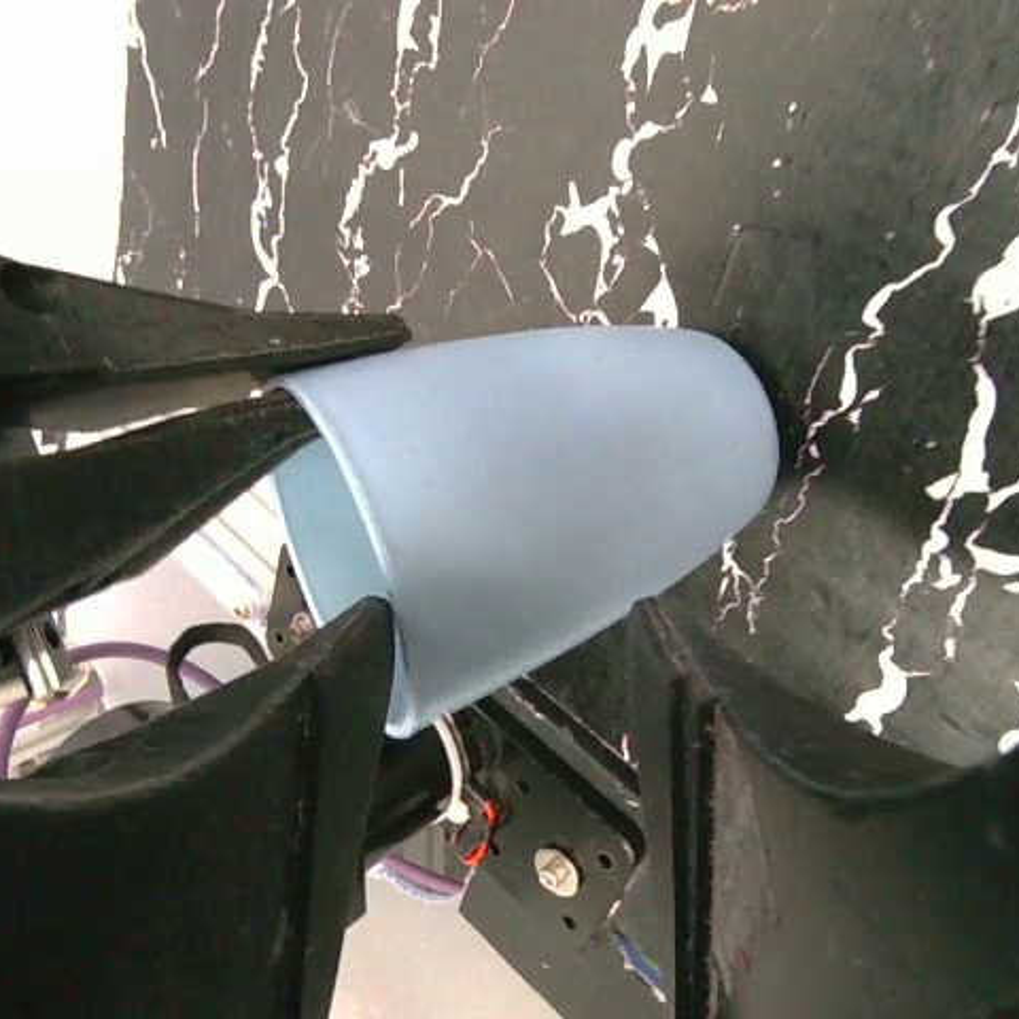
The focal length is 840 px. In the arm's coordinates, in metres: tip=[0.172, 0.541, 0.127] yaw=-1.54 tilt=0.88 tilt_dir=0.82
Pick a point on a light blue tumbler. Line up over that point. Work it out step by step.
Light blue tumbler: pixel (516, 487)
Spot straight below the gripper: (566, 585)
Gap right in the picture ≈ -0.007 m
Gap up in the picture ≈ 0.020 m
Picture right, in the arm's axes = (cos(yaw), sin(yaw)) = (cos(-1.54), sin(-1.54)) = (0.031, -1.000)
Picture up, in the arm's axes = (-sin(yaw), cos(yaw)) = (1.000, 0.031)
Move = gap right × picture right + gap up × picture up = -0.007 × (0.031, -1.000) + 0.020 × (1.000, 0.031) = (0.020, 0.008) m
Target = tip + move = (0.172, 0.541) + (0.020, 0.008) = (0.192, 0.549) m
Length of the move = √(0.020² + 0.008²) = 0.022 m
Lined up before moving (within 0.02 m)? 0.022 ≥ 0.02, so no
